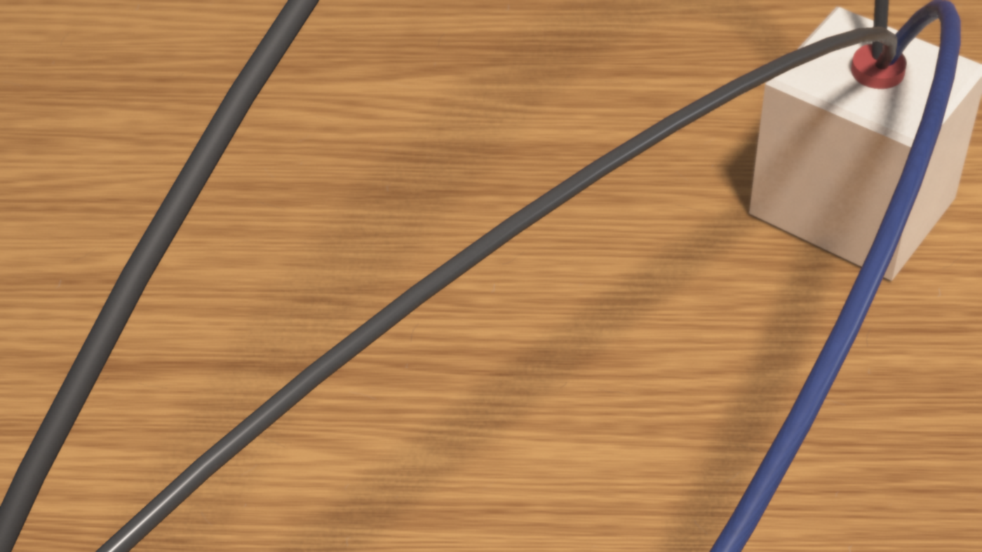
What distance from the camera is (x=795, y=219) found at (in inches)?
24.32

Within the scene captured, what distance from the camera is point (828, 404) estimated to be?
1.879ft

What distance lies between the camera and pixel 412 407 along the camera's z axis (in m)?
0.58

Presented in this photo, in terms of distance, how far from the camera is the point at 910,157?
44.4cm

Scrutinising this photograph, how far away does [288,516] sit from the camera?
1.800 ft

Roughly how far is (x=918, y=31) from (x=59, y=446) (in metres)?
0.37

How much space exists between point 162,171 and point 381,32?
0.12 metres

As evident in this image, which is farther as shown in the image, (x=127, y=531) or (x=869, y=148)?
(x=869, y=148)

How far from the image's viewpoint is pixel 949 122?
573 mm

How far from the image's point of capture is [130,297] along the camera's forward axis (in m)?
0.29

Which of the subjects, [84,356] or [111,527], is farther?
[111,527]

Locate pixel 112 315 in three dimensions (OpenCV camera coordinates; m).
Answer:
(-0.065, 0.007, 0.285)

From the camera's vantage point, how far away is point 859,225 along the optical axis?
599 millimetres

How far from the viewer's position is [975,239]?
622mm

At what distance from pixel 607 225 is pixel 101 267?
0.19 metres

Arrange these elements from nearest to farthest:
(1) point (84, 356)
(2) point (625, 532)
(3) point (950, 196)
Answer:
(1) point (84, 356) < (2) point (625, 532) < (3) point (950, 196)

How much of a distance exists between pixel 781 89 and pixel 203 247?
8.76 inches

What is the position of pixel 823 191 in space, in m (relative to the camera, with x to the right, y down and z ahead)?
(0.119, -0.030, 0.599)

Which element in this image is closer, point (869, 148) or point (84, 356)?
point (84, 356)

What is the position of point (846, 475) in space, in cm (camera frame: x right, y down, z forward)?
(11.8, 6.6, 55.3)

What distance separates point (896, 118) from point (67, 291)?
30.5cm

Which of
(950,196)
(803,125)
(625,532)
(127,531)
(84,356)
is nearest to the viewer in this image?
(84,356)

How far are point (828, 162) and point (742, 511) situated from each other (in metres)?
0.24
